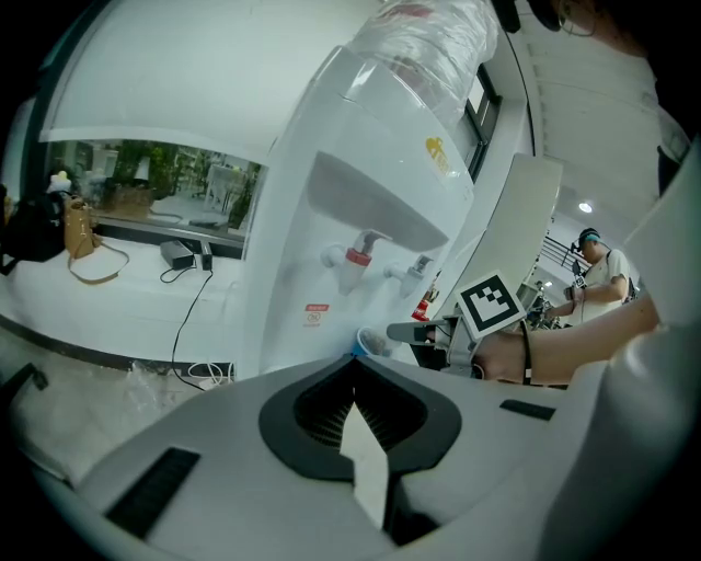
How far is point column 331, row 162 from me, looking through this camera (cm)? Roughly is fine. about 11 centimetres
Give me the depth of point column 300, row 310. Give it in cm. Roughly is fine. about 21 centimetres
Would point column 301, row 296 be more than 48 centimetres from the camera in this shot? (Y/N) N
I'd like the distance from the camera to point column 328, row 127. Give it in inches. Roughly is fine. about 4 inches
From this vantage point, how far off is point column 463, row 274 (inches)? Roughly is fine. about 46 inches
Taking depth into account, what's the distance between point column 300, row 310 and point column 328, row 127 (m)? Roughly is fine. about 0.20 metres
